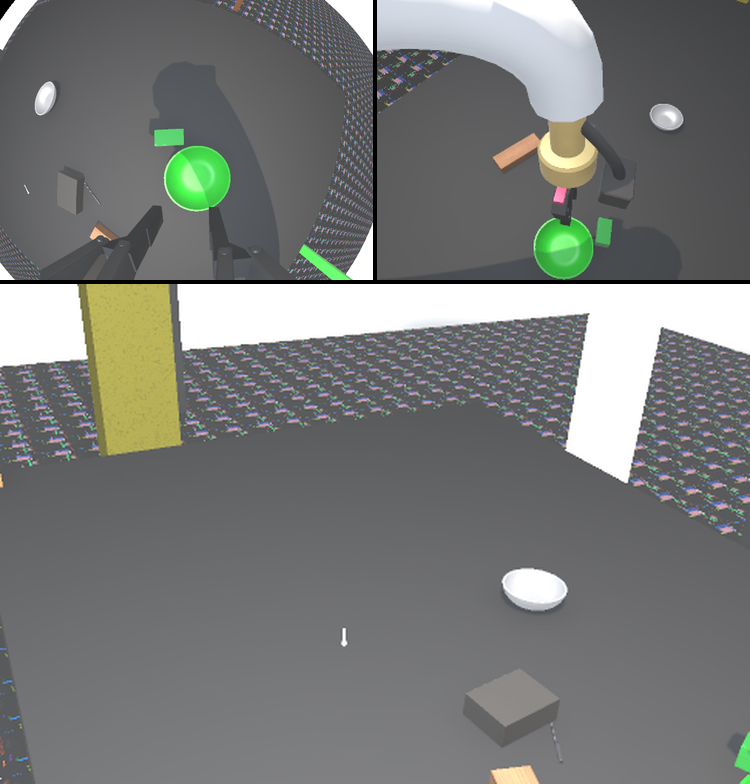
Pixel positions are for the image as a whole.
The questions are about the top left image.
Input: 7 cm forward along the gripper axis — would that still leave it short of the drill bit at pixel column 92, row 194?
Output: yep
Input: 19 cm forward along the gripper axis — would that still leave it short of the box at pixel column 70, row 191?
Output: nope
Input: 25 cm forward along the gripper axis — would that still leave it short of the block at pixel column 169, row 137?
Output: nope
Input: Seen from my wrist camera, is the block at pixel column 169, row 137 above or below my line, and how far?
Output: 6.2 cm up
Input: gripper to the block at pixel column 169, row 137: go left or go right?
Output: left
Input: Does the box at pixel column 70, row 191 lie on the left-hand or right-hand side of the gripper?
Output: left
